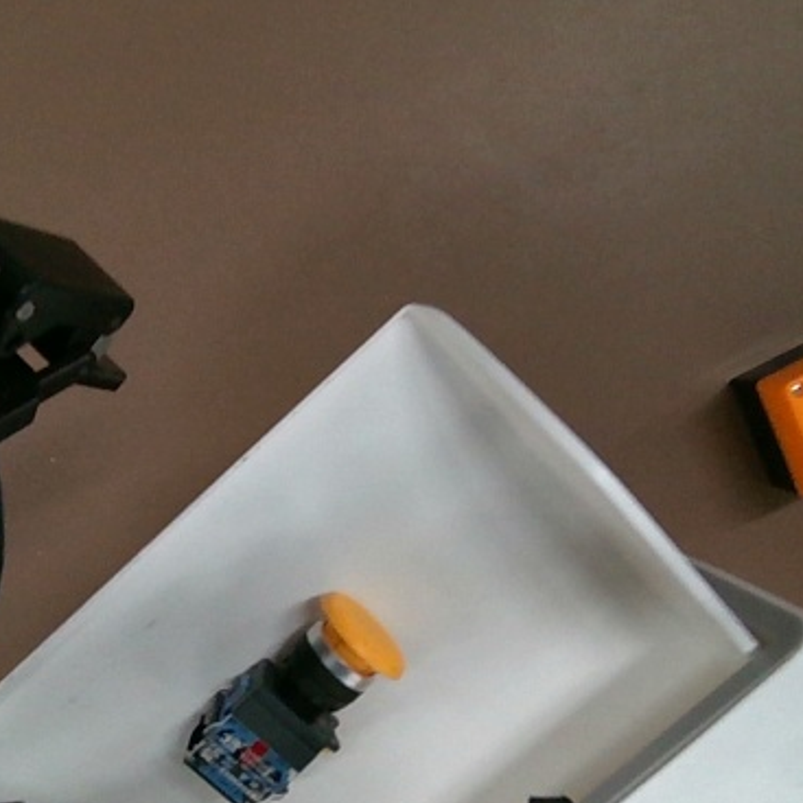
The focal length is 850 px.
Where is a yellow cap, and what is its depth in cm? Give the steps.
Pixel: (357, 635)
Edges: (319, 599), (396, 676)
Size in pixels = √((396 - 319)² + (676 - 599)²) = 109 px
Physical size ≈ 3.8 cm
Depth = focal length · physical size / size in pixels = 850 · 3.8 / 109 = 29.6 cm
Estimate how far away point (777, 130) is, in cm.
49.6
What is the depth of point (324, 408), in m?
0.295
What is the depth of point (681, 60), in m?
0.487
